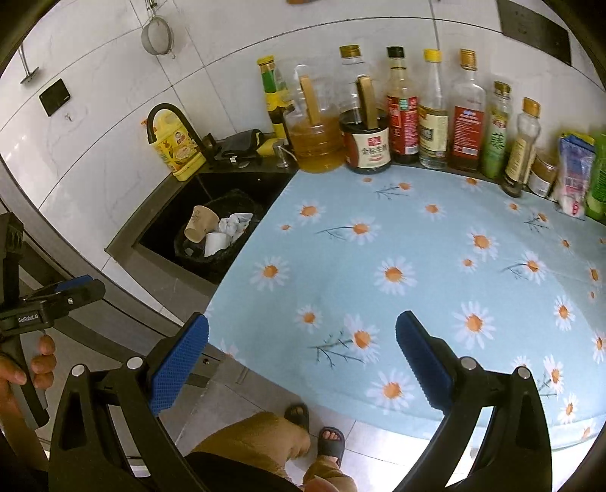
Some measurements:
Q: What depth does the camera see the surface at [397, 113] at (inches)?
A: Somewhere near 13.6in.
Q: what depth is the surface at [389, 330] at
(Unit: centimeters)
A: Around 25.4cm.
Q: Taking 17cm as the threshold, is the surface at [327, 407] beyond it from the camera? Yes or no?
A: yes
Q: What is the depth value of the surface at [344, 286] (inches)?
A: Approximately 12.2in.
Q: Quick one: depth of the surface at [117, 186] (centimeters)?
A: It's about 53.3cm away.
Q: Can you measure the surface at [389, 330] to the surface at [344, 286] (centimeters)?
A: roughly 8.7cm
